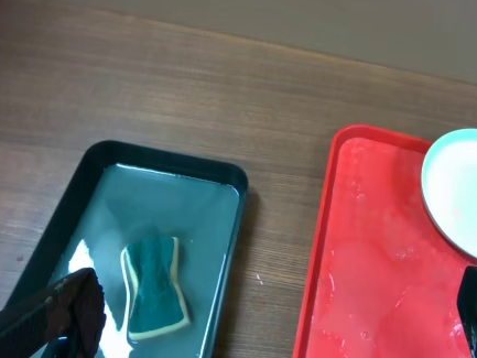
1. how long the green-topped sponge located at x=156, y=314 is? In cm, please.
About 9.0 centimeters
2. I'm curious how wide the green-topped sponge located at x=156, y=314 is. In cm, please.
About 4.7 centimeters
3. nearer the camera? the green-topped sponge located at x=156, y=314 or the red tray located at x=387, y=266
The green-topped sponge
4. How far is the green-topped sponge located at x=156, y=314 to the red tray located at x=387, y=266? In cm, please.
About 25.1 centimeters
